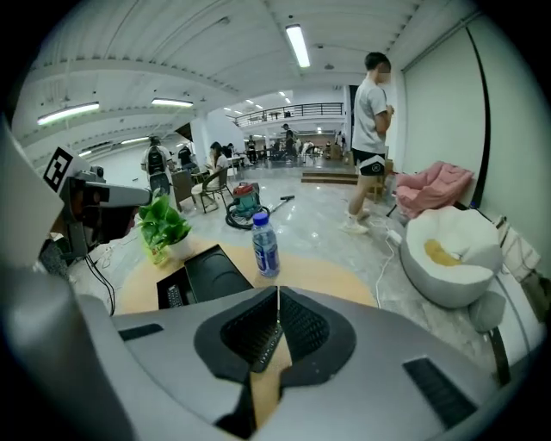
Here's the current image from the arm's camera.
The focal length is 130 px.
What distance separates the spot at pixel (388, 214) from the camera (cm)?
It's 145 cm away.
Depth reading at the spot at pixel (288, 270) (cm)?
Maybe 42 cm.
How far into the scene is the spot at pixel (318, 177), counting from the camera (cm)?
Its depth is about 322 cm.
